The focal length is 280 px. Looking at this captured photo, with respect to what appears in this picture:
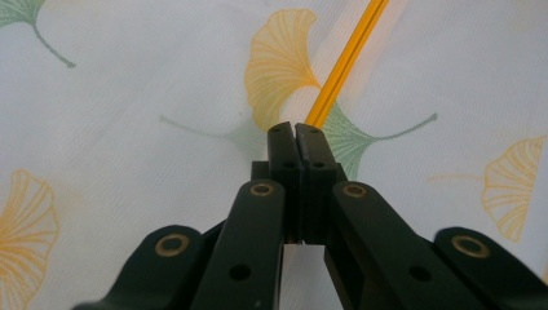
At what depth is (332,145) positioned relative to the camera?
0.404 feet

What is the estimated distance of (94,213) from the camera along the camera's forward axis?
109 millimetres

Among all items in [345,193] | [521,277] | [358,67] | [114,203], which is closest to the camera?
[521,277]

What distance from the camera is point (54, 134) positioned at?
0.379 feet

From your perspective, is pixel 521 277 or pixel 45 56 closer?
pixel 521 277

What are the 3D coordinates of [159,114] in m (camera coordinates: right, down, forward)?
(-0.050, -0.018, 0.121)

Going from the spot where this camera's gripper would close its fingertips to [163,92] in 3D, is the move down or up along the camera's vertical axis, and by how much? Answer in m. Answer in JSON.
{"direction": "up", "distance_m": 0.030}

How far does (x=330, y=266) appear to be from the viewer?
7.8cm

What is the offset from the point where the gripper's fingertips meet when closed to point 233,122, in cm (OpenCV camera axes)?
(-2.8, -1.6, 1.0)

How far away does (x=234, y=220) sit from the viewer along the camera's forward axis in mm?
63

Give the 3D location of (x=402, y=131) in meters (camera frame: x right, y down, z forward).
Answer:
(0.059, -0.011, 0.128)

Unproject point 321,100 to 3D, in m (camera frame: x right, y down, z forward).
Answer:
(0.021, -0.025, 0.128)

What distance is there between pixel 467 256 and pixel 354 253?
0.022 metres

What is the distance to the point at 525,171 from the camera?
0.428 ft

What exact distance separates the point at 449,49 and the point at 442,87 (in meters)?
0.023

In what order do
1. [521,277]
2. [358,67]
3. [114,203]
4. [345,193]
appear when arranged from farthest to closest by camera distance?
[358,67] > [114,203] > [345,193] > [521,277]

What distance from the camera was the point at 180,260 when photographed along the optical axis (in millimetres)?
55

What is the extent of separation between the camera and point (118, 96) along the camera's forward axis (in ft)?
0.401

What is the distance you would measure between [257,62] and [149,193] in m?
0.074

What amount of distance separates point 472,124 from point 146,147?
0.150 meters

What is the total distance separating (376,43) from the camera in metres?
0.139

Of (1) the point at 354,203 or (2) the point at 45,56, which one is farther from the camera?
(2) the point at 45,56

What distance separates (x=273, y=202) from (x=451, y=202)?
0.311 feet

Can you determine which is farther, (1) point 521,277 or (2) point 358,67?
(2) point 358,67

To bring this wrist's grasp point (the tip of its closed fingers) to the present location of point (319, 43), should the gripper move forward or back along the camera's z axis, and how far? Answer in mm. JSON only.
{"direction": "forward", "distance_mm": 23}

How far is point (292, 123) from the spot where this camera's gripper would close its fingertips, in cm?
2.0
